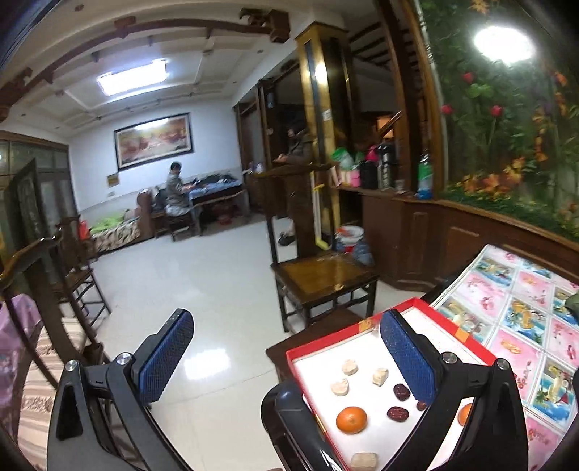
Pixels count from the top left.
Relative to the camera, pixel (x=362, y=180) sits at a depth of 166 cm.
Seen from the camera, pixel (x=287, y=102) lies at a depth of 367 cm.
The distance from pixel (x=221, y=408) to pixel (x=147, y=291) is 167 cm.
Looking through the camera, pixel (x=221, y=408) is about 88 cm away.
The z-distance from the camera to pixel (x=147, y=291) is 203 cm.
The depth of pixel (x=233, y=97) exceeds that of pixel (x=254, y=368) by 314 cm.
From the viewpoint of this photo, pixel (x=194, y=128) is 429 cm away.
